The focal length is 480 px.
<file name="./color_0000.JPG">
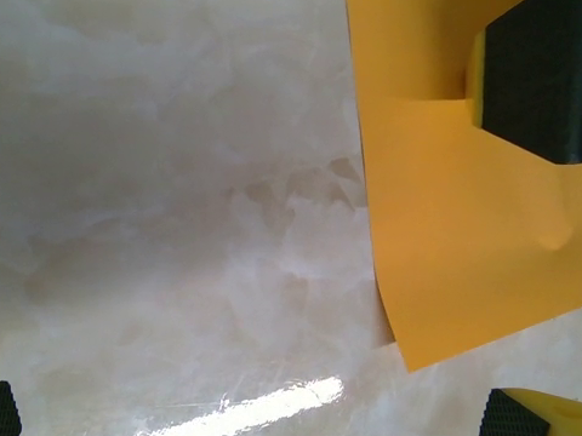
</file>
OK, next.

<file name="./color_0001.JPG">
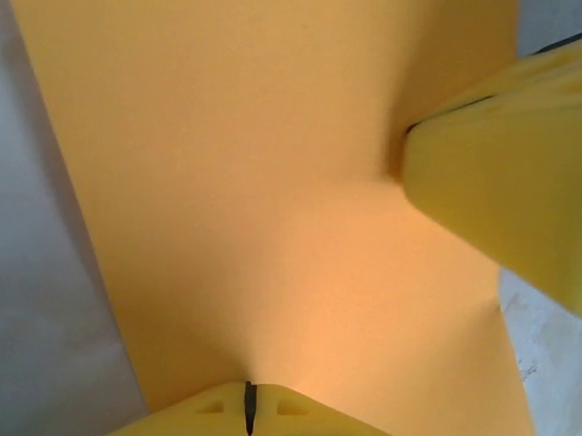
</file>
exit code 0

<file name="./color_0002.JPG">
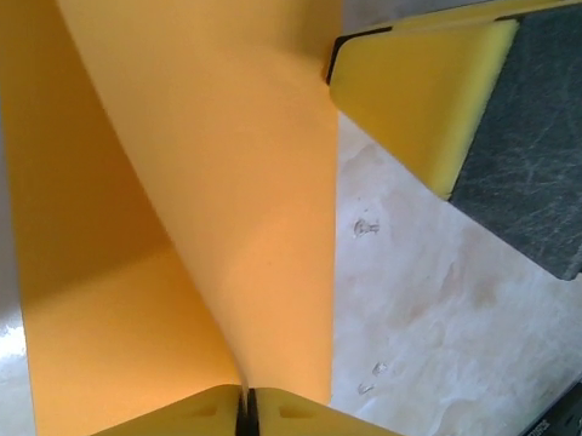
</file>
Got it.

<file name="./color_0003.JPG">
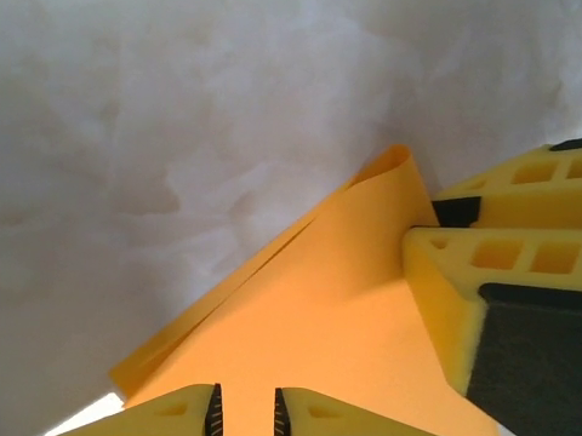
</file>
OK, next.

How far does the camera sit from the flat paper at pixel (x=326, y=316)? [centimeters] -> 13.0cm.
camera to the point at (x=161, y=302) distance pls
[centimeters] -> 9.9cm.
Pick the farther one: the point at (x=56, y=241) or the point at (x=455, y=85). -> The point at (x=455, y=85).
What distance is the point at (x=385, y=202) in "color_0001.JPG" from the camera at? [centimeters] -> 10.5cm.
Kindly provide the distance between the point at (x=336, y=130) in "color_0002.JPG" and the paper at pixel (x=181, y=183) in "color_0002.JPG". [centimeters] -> 5.8cm.
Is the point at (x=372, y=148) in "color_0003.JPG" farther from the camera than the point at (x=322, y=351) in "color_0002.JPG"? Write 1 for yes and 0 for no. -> 0
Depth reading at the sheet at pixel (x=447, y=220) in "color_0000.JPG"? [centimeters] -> 21.4cm.
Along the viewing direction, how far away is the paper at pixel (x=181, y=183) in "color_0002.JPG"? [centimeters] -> 12.3cm.
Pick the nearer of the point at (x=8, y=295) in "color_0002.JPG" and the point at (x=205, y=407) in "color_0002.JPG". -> The point at (x=205, y=407) in "color_0002.JPG".
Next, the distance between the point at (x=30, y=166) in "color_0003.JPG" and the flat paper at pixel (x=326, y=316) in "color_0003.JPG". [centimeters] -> 8.3cm.
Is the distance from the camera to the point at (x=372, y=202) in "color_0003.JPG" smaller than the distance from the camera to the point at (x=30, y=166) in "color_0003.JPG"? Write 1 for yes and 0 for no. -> 0
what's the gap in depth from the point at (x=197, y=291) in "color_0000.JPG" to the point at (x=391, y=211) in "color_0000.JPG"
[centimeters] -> 4.2cm.
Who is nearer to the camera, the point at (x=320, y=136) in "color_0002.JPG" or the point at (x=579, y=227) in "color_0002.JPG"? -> The point at (x=579, y=227) in "color_0002.JPG".
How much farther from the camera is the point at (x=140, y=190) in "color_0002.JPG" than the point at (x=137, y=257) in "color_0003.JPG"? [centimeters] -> 2.2cm.
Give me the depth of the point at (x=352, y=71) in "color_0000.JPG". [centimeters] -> 18.7cm.
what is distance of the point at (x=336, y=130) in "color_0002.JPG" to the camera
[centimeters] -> 15.7cm.
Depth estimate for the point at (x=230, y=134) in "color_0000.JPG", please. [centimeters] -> 16.1cm.
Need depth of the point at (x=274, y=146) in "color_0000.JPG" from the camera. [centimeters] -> 17.0cm.
